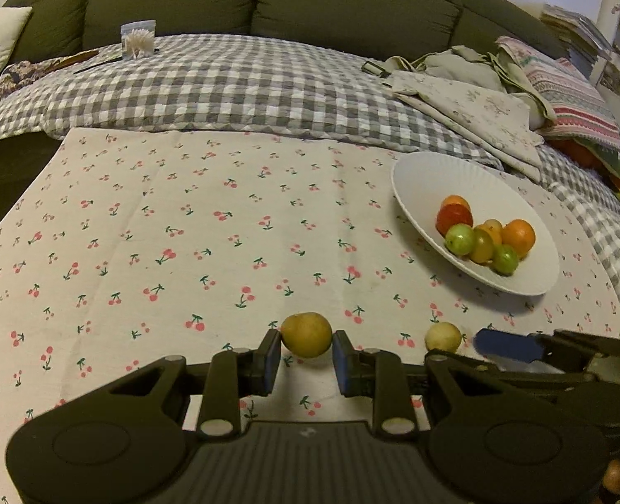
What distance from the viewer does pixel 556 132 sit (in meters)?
0.485

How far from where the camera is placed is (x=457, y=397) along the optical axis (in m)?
0.067

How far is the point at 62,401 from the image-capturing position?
0.443 feet

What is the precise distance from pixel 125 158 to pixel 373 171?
12.05 inches

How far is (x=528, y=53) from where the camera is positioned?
1.648ft

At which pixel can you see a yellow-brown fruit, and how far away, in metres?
[306, 334], 0.149 metres

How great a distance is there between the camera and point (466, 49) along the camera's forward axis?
0.627 m

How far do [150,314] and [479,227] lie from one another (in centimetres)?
30.7

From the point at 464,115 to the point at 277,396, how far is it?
1.583 feet

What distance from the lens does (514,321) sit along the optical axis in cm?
23.9

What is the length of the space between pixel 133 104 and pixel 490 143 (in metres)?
0.551

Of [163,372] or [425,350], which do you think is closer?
[163,372]

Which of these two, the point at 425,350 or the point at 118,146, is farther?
the point at 118,146

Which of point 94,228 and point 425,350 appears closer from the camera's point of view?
point 425,350

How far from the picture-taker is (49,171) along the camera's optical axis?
11.13 inches

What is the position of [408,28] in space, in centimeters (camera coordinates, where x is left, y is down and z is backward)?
(-28.0, -63.8, -67.4)

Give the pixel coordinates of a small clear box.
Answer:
(138,39)

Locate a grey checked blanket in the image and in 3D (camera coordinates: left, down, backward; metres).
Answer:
(228, 85), at (0.110, -0.229, -0.370)

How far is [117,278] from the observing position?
0.686 ft

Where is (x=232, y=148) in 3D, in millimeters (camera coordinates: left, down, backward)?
(93, -125, -350)
